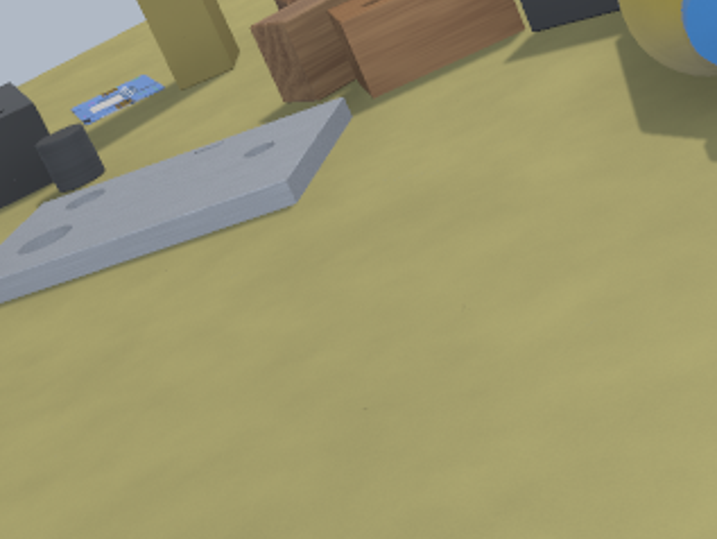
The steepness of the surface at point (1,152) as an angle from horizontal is 90 degrees.
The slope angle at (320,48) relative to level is 90 degrees.
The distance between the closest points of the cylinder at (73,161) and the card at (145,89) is 0.14 meters.
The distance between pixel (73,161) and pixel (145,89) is 0.20 meters.
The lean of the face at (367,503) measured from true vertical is 90 degrees.
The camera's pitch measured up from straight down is 72 degrees.
